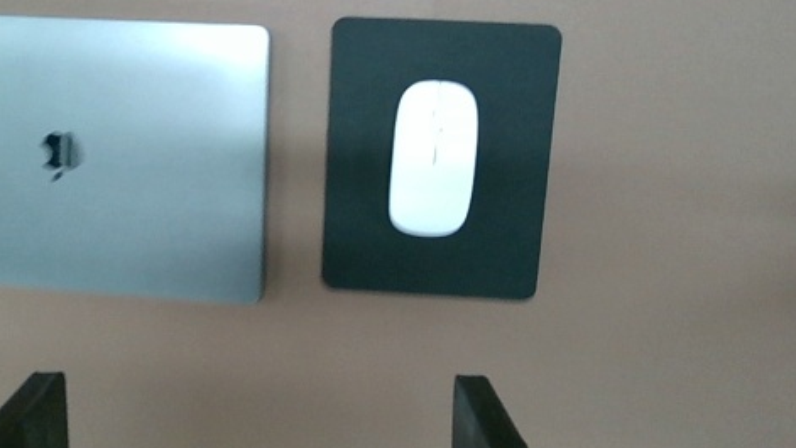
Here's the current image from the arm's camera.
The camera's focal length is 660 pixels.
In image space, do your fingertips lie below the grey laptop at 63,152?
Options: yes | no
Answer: yes
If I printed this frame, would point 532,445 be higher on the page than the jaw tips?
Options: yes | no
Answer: no
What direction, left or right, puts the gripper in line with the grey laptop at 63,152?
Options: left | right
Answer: left
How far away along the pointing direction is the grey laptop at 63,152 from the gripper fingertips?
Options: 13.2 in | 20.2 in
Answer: 13.2 in
